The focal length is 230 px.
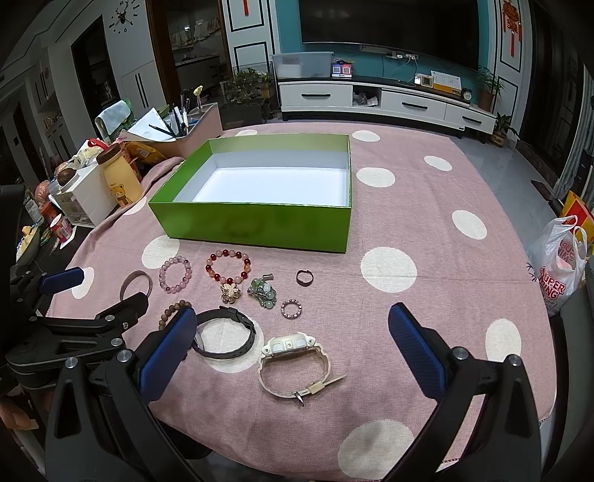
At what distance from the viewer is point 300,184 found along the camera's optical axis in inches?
15.31

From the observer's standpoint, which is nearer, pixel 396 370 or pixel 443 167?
pixel 396 370

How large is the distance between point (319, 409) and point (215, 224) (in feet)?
0.801

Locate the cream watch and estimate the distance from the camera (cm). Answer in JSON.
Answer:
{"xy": [293, 343], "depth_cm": 17.6}

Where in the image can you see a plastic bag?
(557, 267)

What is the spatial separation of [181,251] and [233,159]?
0.224 metres

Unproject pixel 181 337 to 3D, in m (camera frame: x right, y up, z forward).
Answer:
(-0.052, -0.045, 0.090)

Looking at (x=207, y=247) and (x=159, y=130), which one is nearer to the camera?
(x=207, y=247)

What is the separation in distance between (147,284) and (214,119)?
0.500 m

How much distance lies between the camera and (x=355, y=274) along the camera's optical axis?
0.262 meters

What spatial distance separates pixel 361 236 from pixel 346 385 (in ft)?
0.626

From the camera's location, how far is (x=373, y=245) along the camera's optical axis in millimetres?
289

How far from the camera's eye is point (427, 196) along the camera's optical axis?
348 millimetres

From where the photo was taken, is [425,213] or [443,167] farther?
[443,167]

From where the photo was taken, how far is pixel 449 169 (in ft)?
1.334

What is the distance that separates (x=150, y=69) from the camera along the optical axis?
5.491 ft

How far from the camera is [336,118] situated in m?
1.749

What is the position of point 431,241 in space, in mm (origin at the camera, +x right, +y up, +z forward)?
(196, -1, 283)

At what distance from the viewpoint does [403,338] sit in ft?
0.299
